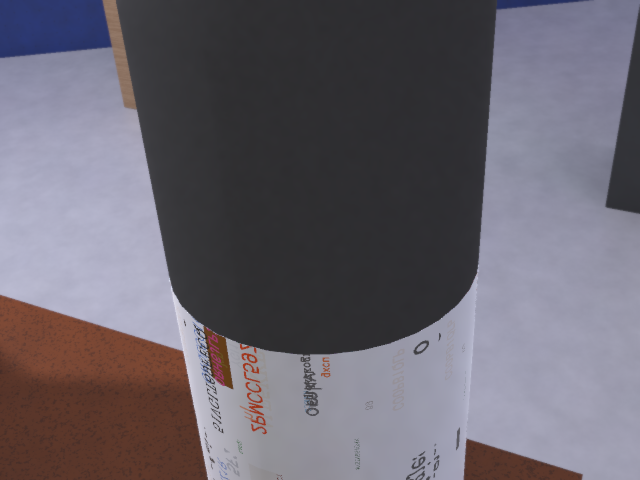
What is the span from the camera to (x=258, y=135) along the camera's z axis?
16.9cm

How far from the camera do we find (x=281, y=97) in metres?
0.163

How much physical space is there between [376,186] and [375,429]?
0.074 m

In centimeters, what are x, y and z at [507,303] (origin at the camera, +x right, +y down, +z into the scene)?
(32.7, 11.1, 144.2)

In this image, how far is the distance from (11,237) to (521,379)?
105.5 centimetres

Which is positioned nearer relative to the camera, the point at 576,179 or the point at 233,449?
the point at 233,449

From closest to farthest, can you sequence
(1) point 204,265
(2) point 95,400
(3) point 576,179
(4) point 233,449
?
(1) point 204,265 < (4) point 233,449 < (2) point 95,400 < (3) point 576,179

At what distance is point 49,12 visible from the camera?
247.1cm

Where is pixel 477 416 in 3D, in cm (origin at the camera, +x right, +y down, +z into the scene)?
(23.4, 26.3, 123.0)

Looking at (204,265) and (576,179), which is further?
(576,179)

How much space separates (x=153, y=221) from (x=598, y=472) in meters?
1.000

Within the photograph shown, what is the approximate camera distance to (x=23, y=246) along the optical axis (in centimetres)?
166.8

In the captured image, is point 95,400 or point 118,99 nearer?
point 95,400

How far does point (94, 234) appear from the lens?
1691 mm

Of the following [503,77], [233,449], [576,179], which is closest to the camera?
[233,449]

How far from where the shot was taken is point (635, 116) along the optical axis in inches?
60.79

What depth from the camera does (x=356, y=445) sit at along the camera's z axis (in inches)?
8.66

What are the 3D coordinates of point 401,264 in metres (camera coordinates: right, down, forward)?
(0.019, 0.006, 0.191)

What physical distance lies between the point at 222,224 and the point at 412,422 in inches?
3.14

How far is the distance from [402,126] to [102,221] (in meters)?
1.629

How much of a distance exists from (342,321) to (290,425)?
0.038m

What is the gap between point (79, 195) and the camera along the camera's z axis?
182.3 centimetres

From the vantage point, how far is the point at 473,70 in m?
0.179
